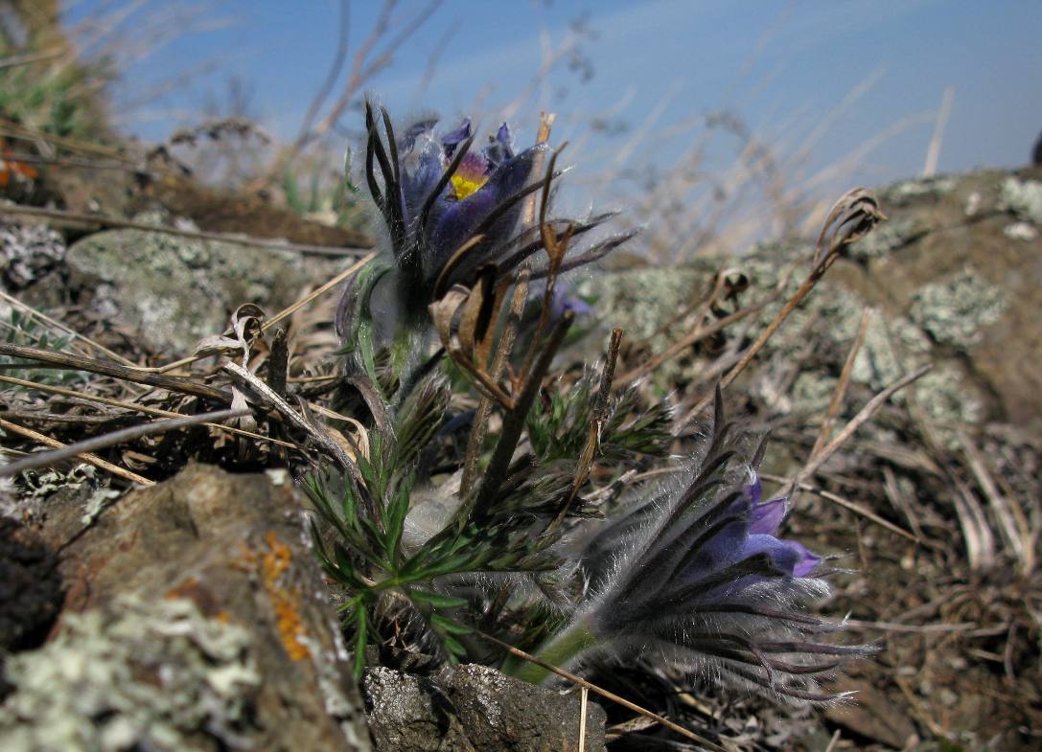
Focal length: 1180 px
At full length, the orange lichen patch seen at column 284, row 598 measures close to 2 centimeters.
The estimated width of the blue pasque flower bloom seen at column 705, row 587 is 5 centimeters.
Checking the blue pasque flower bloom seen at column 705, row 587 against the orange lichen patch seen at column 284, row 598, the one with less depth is the orange lichen patch.
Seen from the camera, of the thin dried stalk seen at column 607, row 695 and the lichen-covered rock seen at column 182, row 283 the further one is the lichen-covered rock.
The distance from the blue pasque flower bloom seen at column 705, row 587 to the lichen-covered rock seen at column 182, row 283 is 20 centimeters.
